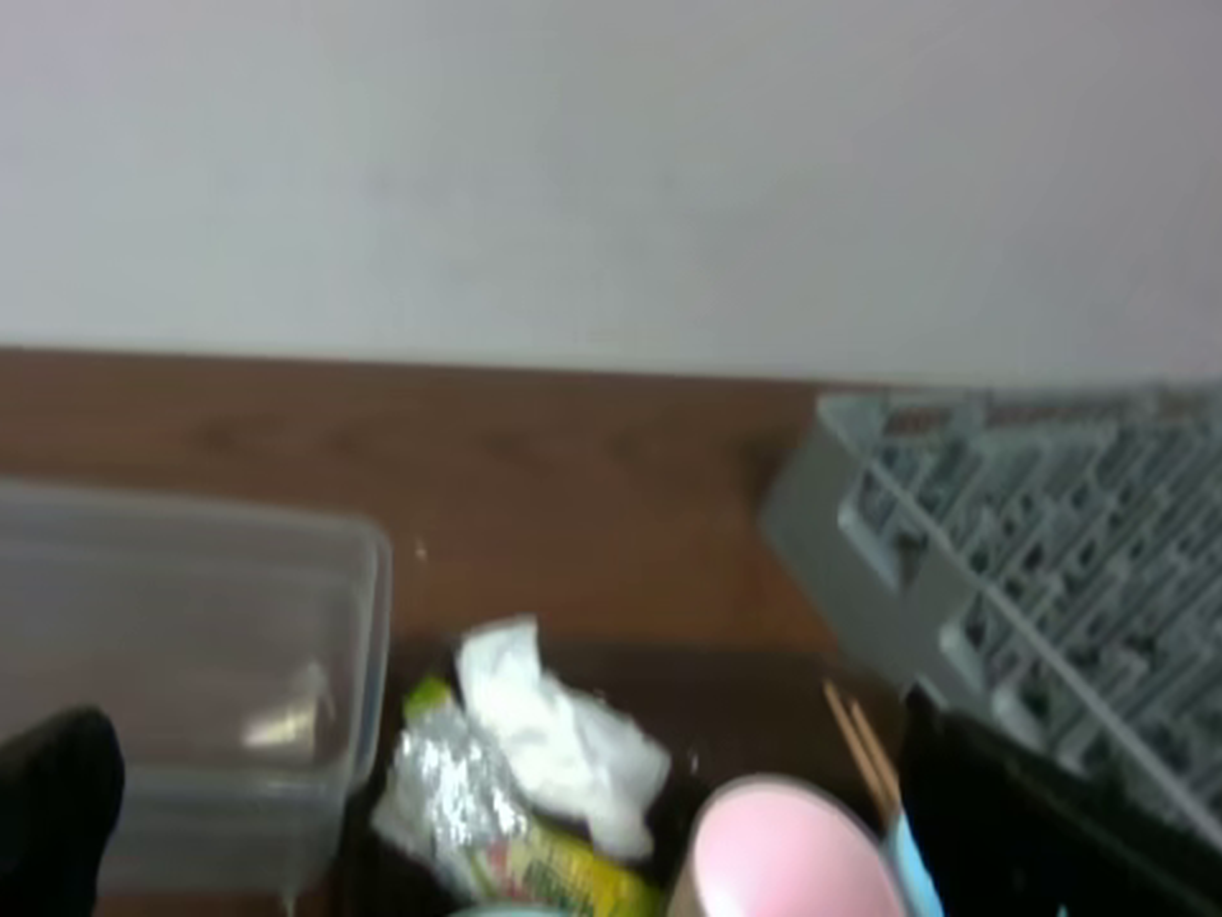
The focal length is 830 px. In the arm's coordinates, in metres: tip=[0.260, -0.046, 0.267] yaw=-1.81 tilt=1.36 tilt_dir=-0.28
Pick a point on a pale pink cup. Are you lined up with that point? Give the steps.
Pale pink cup: at (785, 862)
Spot straight below the gripper: below the image
Offset right in the image ≈ 0.141 m
Offset up in the image ≈ 0.093 m
Image right, in the arm's axes = (cos(yaw), sin(yaw)) = (cos(-1.81), sin(-1.81)) = (-0.237, -0.972)
Image up, in the arm's axes = (-sin(yaw), cos(yaw)) = (0.972, -0.237)
Move = offset right × image right + offset up × image up = 0.141 × (-0.237, -0.972) + 0.093 × (0.972, -0.237) = (0.057, -0.159) m
Goal = tip + move = (0.260, -0.046) + (0.057, -0.159) = (0.317, -0.205) m
Distance to move = √(0.057² + (-0.159)²) = 0.169 m
Lined up (within 0.02 m)? 0.169 ≥ 0.02, so no
